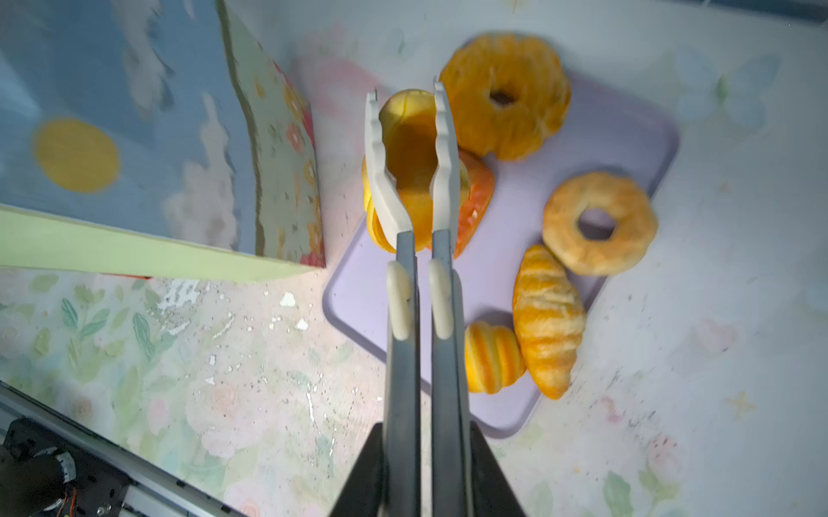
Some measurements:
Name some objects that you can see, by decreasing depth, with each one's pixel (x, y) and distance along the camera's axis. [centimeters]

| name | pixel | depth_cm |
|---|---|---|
| purple tray | [605, 128] | 33.4 |
| toy donut | [507, 94] | 32.4 |
| toy donut | [621, 198] | 29.5 |
| orange toy bread | [494, 360] | 28.4 |
| orange toy bread | [549, 313] | 27.2 |
| blue floral box | [147, 138] | 16.5 |

